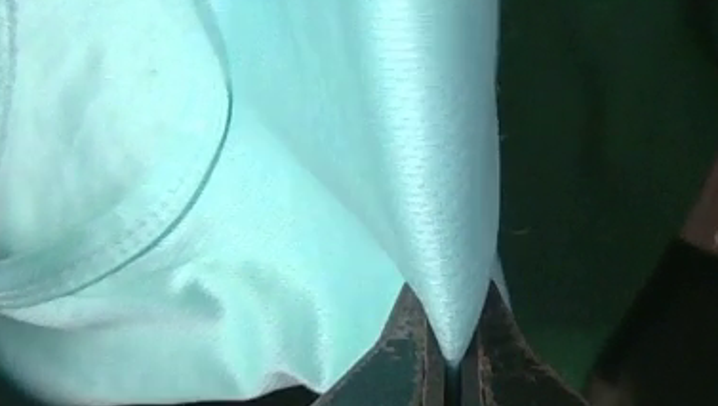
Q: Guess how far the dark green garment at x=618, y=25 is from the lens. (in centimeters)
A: 21.2
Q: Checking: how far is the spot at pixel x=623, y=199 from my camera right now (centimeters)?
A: 22.0
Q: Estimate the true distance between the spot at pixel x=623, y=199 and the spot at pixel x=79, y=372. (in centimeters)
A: 15.1
